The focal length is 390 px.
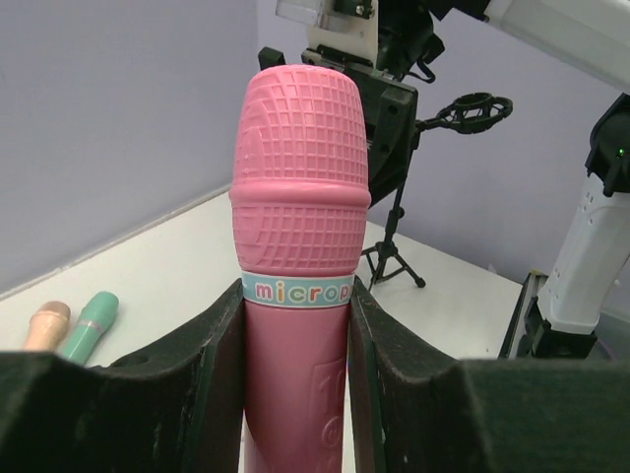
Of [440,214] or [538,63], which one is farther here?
[440,214]

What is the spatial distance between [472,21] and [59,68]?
0.690 metres

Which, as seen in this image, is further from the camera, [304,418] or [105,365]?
[105,365]

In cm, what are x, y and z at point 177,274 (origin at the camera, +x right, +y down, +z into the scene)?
(-26.0, 6.1, 71.4)

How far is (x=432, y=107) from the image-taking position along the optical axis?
2.554 ft

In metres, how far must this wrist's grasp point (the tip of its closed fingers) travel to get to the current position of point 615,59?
0.353

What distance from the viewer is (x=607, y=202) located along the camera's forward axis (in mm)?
389

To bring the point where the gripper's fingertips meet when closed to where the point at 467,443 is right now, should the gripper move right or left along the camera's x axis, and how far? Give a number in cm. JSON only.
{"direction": "right", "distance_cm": 2.0}

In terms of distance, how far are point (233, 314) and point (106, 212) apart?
2.487 feet

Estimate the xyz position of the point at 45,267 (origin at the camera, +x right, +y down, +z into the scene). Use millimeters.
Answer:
(-491, 47, 688)

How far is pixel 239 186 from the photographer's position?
0.111 metres

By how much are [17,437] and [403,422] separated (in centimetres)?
4.5

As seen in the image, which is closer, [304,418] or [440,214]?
[304,418]

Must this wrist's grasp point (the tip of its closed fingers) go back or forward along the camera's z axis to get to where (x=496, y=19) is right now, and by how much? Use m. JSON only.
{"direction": "forward", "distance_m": 0.169}

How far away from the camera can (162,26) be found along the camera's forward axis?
70.4 centimetres

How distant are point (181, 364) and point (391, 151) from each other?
26.4 cm

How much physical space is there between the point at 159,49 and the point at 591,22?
0.684 meters

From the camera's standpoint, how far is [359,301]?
117 millimetres

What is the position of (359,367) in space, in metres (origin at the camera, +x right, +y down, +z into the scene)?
(0.010, 0.030, 0.091)

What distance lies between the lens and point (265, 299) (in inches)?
4.43

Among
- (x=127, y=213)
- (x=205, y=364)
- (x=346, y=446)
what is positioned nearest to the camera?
(x=205, y=364)

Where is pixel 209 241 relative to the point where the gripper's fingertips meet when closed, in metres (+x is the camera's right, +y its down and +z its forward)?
(-0.220, -0.017, 0.654)

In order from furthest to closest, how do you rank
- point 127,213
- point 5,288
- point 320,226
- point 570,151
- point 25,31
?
point 127,213 > point 570,151 > point 5,288 > point 25,31 > point 320,226

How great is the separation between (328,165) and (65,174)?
707mm

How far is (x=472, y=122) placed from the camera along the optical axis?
20.61 inches

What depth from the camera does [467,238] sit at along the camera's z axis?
0.860 metres

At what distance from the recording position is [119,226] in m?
0.789
